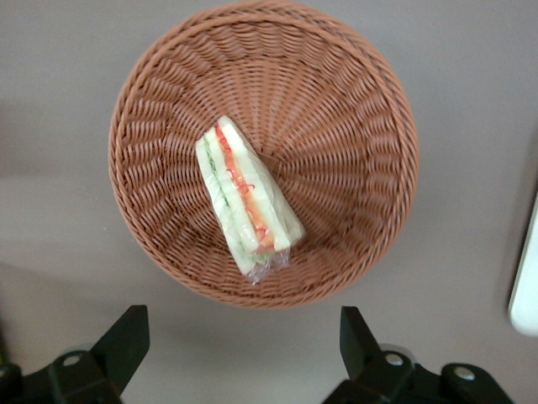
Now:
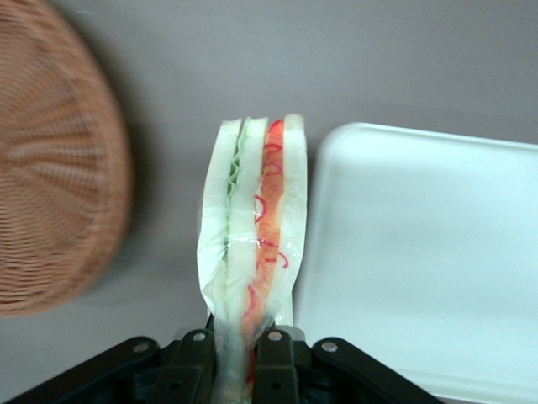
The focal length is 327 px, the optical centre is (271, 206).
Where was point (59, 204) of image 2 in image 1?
[319, 206]
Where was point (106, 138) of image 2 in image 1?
[410, 143]
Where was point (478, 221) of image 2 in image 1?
out of view
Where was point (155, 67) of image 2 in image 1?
[408, 79]
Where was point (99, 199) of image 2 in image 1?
[357, 198]
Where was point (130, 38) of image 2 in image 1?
[389, 57]
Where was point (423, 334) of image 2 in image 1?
out of view
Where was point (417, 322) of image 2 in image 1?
out of view
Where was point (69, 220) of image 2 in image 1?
[326, 219]
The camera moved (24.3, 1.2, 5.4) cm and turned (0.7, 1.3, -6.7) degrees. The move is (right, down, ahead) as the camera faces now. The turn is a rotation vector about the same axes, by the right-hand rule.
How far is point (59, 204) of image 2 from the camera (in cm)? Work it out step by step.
Match in image 1: (319, 206)
Lens distortion: small
Without the rotation = (319, 206) rotated by (-0.7, -1.3, 6.7) degrees = (311, 215)
Shift in x = 311 - 59 = 252 px
Pixels from centre = 311 - 271 = 40 px
Depth = (focal length * move right - pixels from centre * move ahead) / shift = (327 * 24.3 - 40 * 5.4) / 252 = (7946.1 - 216) / 252 = 7730.1 / 252 = 30.7 cm
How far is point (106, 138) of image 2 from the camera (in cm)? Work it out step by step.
Match in image 1: (410, 143)
Lens distortion: small
Without the rotation = (410, 143) rotated by (-0.7, -1.3, 6.7) degrees = (407, 164)
Shift in x = 407 - 106 = 301 px
Pixels from centre = 407 - 271 = 136 px
Depth = (focal length * move right - pixels from centre * move ahead) / shift = (327 * 24.3 - 136 * 5.4) / 301 = (7946.1 - 734.4) / 301 = 7211.7 / 301 = 24.0 cm
